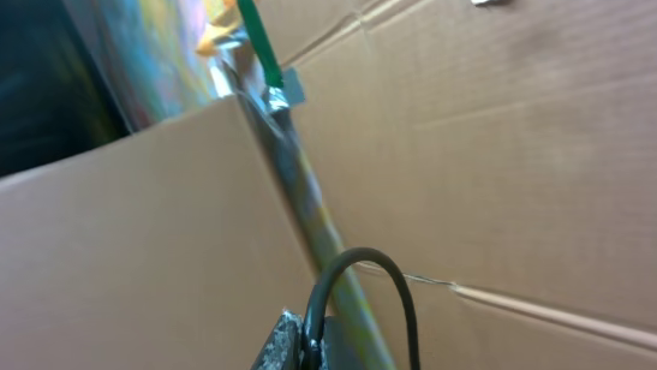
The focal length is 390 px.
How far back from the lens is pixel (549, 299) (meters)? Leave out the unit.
0.344
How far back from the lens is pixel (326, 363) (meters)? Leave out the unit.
0.069
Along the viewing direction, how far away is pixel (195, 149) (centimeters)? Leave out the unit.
51.9
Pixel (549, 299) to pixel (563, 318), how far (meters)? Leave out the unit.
0.019
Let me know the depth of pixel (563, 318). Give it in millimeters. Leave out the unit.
340
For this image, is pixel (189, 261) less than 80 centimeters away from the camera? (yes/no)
Yes
